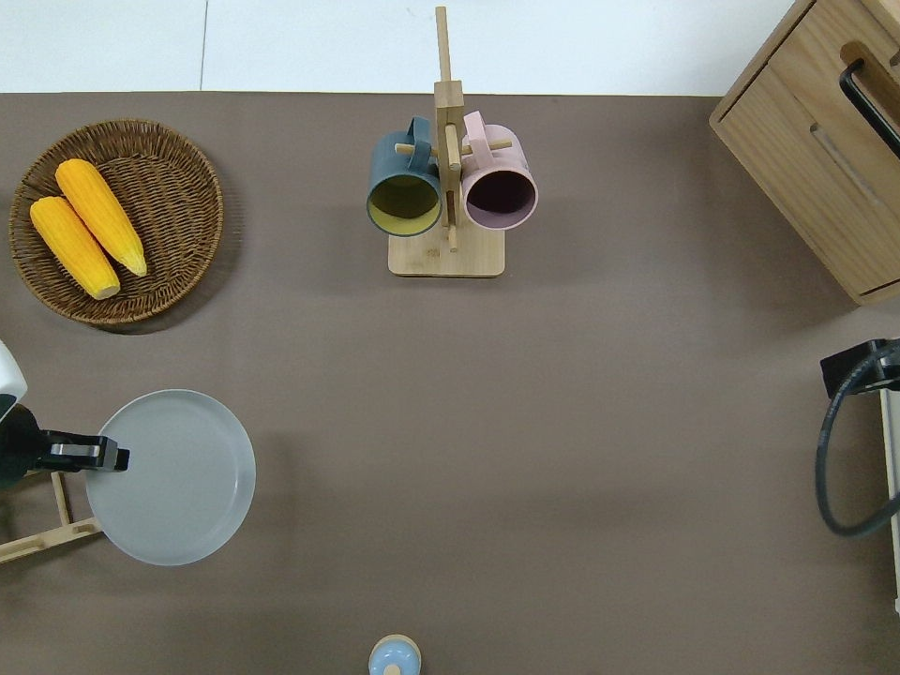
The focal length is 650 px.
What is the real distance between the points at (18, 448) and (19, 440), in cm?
0.7
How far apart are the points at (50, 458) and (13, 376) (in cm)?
10.9
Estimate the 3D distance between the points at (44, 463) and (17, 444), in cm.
5.1
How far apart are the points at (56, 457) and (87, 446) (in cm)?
2.4
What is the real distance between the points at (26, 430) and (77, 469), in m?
0.079
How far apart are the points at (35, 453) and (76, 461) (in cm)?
6.4
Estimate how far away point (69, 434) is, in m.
0.591
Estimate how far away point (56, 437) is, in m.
0.557
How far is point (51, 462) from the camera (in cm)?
56.8
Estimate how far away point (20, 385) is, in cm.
48.0
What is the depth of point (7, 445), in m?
0.514
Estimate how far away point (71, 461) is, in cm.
60.1
